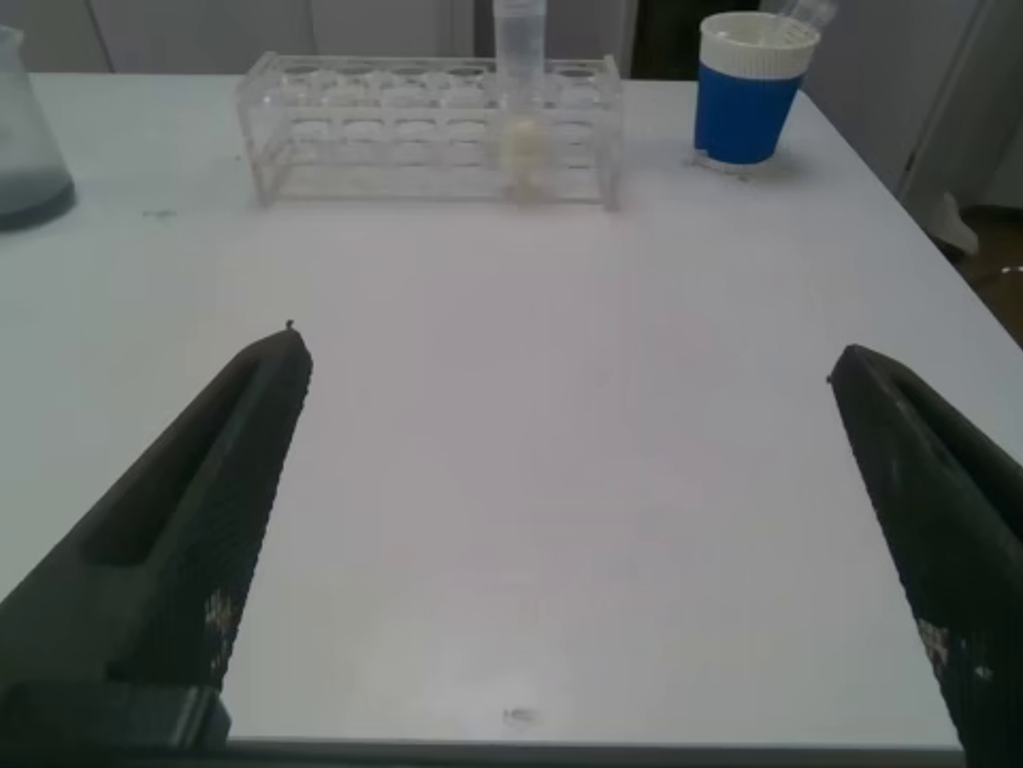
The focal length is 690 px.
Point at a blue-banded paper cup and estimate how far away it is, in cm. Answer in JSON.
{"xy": [757, 50], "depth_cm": 43.8}
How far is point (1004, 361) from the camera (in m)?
0.349
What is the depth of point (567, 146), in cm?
46.4
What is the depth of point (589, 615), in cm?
24.2
